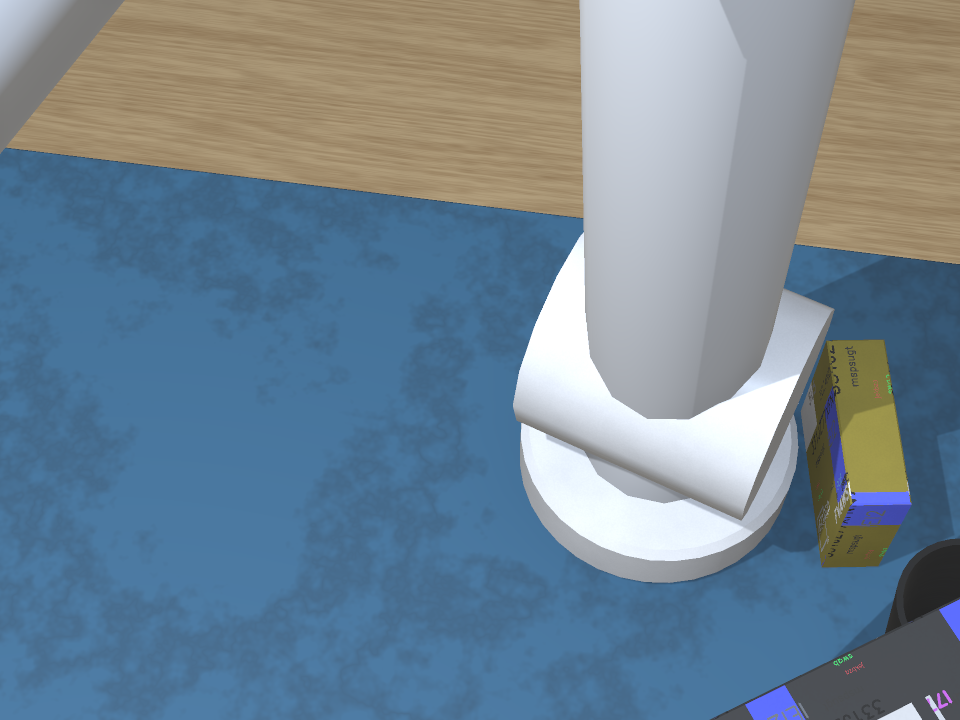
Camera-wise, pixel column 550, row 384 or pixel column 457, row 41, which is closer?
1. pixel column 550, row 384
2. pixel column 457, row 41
1
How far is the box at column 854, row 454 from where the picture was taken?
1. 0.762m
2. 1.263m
1
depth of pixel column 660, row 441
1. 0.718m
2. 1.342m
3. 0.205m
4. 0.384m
1
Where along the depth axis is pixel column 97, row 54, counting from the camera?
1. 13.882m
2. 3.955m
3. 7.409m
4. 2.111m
4
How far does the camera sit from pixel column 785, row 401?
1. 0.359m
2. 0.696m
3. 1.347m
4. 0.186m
2
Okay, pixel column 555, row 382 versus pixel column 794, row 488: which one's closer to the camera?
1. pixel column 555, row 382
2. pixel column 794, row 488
1
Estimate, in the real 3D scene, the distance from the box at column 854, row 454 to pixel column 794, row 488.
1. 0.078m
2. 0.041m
1
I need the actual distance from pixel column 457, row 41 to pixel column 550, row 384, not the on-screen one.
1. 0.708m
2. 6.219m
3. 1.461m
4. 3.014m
3
